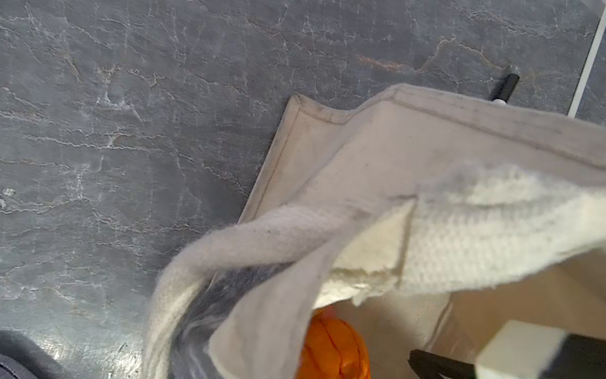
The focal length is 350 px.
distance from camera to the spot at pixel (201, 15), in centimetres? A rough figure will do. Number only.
29
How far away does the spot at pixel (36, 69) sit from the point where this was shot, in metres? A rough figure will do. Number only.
0.25
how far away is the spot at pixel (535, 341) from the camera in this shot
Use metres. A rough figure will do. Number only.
0.13
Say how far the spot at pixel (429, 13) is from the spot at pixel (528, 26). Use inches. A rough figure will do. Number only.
6
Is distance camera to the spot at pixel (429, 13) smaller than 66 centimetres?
Yep.
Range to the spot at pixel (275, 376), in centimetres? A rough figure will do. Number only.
8
